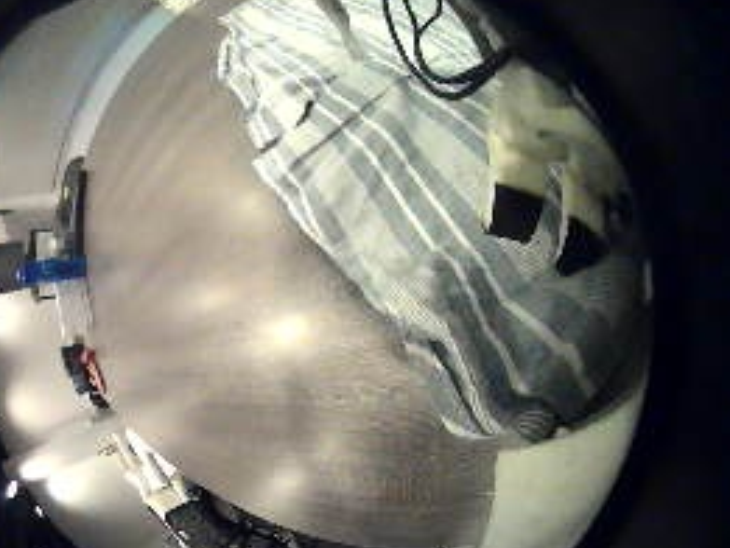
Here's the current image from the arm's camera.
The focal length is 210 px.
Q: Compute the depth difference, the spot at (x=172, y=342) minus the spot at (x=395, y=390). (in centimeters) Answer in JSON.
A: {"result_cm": 3.8}
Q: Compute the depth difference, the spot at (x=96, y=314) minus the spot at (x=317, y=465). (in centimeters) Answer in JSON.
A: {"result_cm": 10.4}
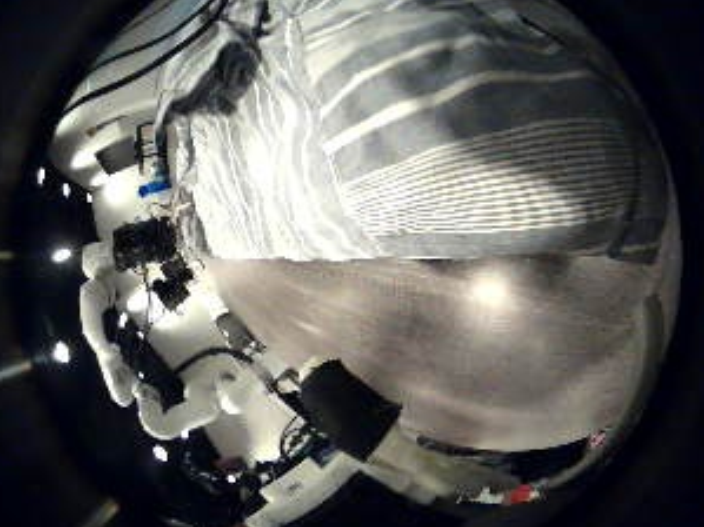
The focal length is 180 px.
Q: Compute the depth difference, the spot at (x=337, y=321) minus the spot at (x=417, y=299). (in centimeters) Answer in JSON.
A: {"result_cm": 6.6}
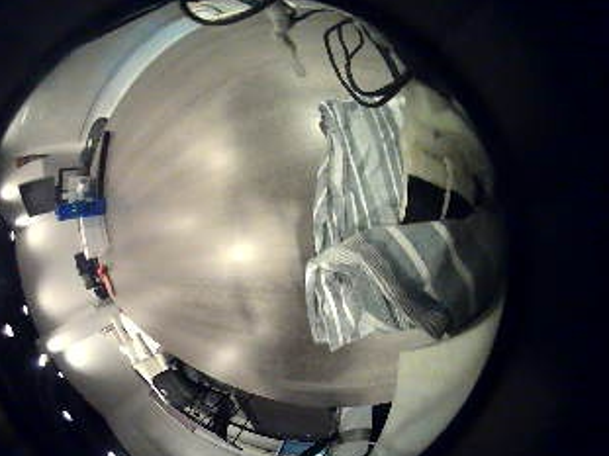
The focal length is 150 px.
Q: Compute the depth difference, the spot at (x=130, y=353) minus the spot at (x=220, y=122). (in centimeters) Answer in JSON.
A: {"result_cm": 38.1}
